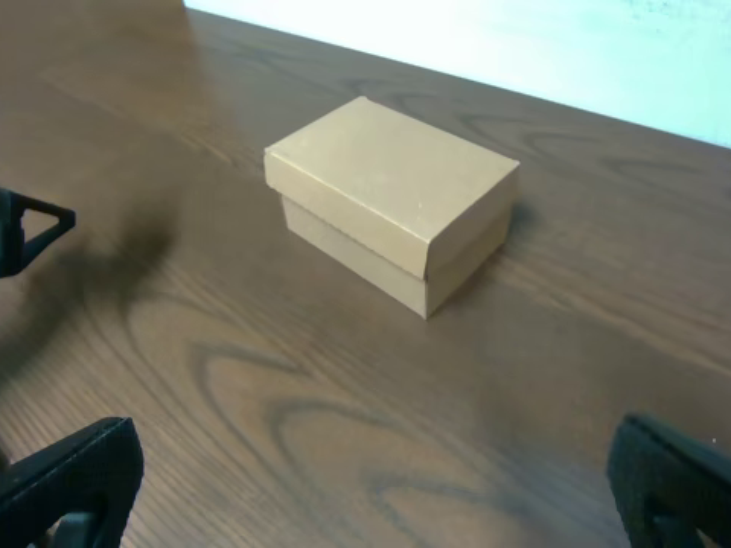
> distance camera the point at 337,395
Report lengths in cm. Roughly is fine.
approximately 40 centimeters
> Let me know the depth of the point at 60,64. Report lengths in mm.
approximately 862 millimeters
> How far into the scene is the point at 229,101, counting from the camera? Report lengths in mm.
approximately 740 millimeters
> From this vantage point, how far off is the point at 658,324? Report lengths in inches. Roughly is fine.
approximately 17 inches
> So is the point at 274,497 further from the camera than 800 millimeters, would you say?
no
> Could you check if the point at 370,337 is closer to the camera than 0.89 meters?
yes
